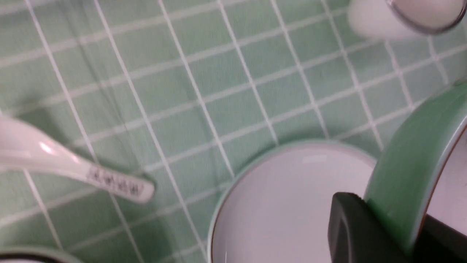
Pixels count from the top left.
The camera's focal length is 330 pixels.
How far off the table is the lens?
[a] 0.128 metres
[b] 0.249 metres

b

